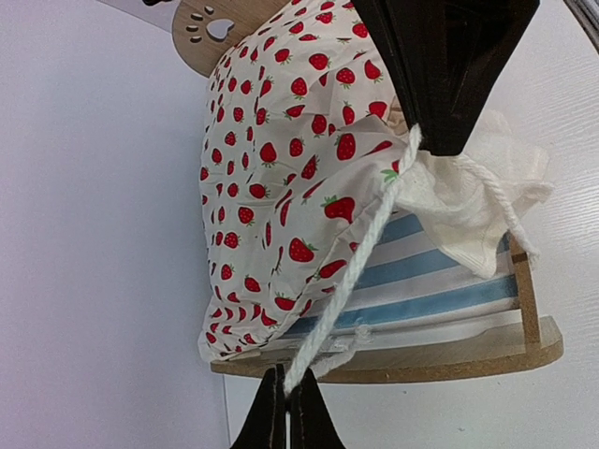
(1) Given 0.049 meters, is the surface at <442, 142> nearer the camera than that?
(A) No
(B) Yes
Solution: A
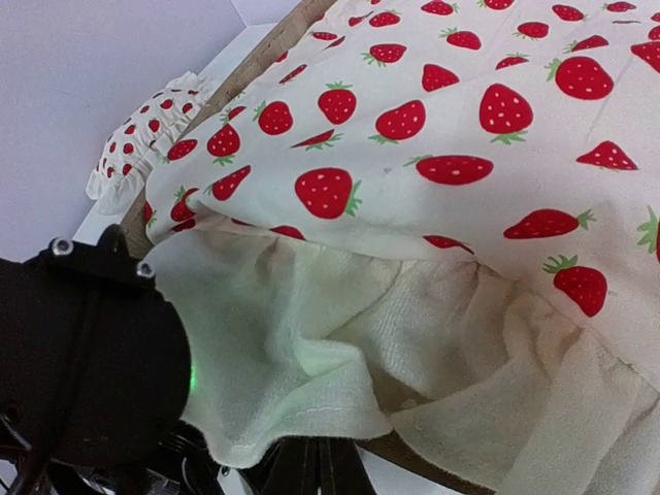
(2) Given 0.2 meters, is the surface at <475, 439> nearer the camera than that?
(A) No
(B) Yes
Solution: B
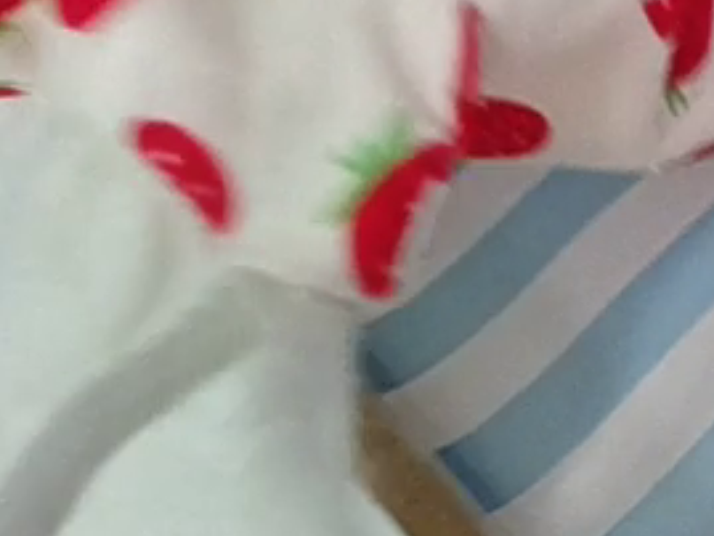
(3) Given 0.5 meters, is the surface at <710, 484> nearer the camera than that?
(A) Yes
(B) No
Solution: A
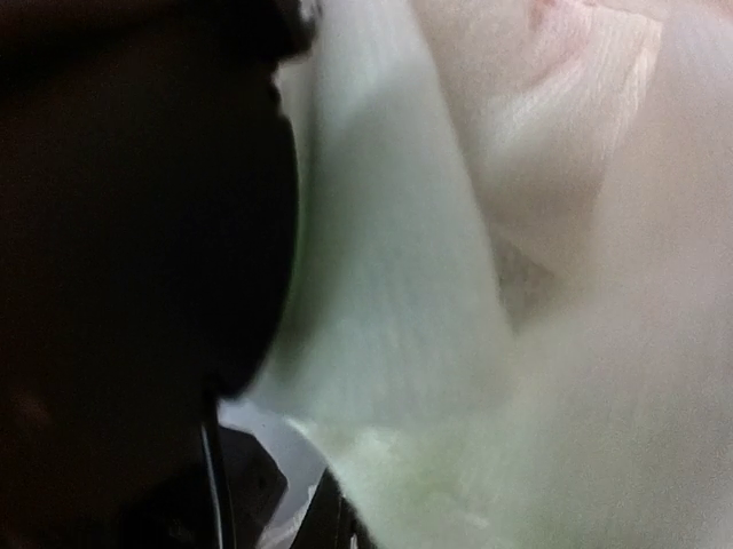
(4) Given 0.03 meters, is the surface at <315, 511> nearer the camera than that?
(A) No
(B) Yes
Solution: A
